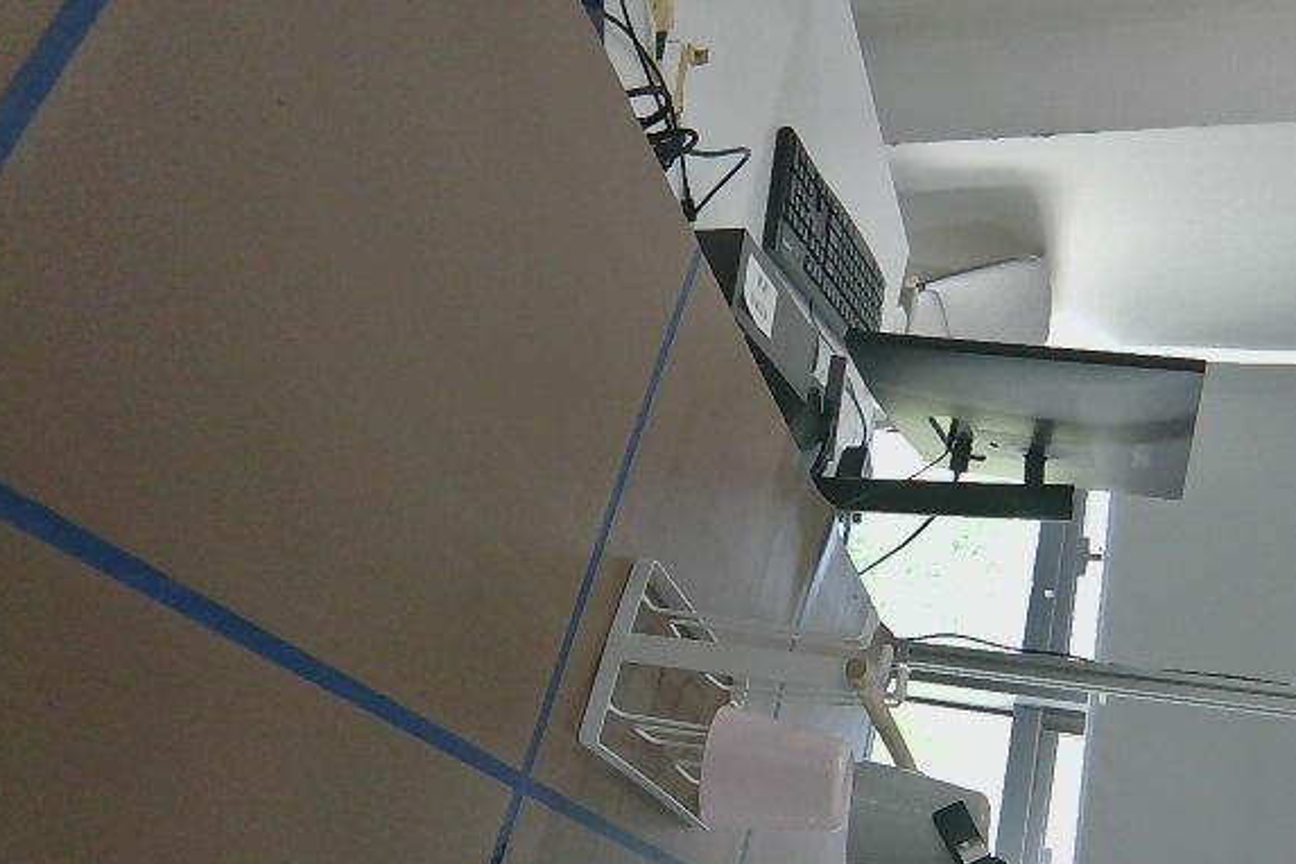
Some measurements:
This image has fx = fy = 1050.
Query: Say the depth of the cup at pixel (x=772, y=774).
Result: 63.5 cm
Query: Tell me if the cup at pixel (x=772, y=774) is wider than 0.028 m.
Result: yep
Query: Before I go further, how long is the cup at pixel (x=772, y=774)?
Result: 9.0 cm
